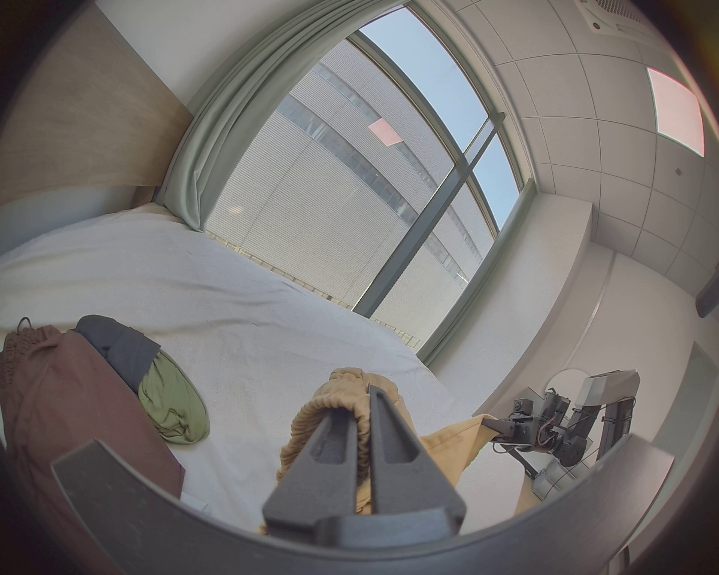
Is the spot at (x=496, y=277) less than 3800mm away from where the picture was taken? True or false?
true

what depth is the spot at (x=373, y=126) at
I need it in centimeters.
105.9cm

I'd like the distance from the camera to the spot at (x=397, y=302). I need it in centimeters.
168.2cm

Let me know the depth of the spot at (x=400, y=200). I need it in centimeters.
139.5cm

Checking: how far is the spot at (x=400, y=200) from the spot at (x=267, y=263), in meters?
1.062m

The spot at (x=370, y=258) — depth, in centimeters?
149.3cm

